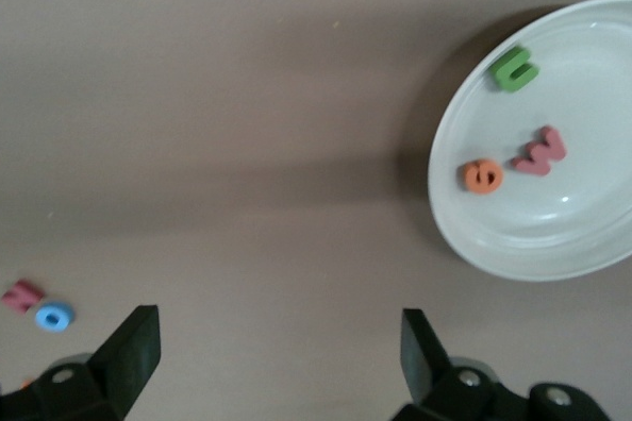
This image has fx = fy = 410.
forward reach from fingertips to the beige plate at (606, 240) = 141mm
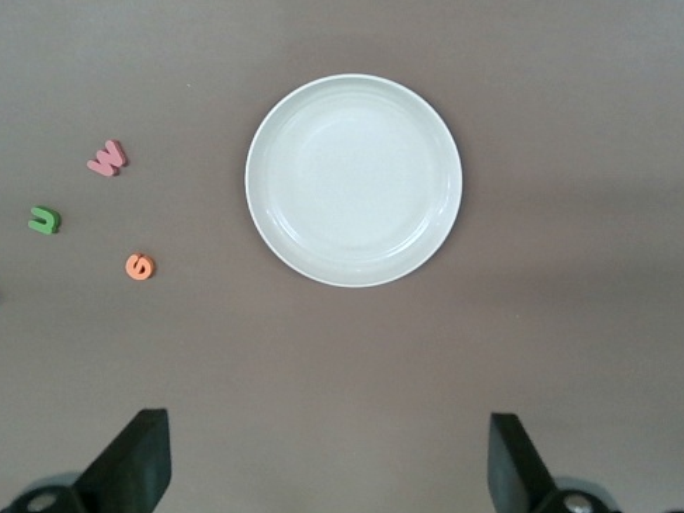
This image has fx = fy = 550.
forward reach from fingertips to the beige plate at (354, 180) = 364mm
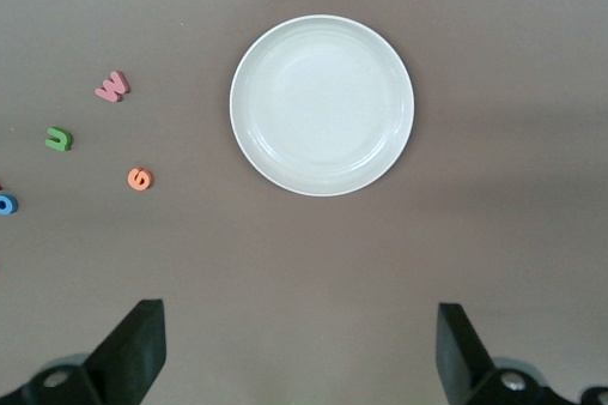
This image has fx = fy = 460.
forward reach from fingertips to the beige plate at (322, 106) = 364mm
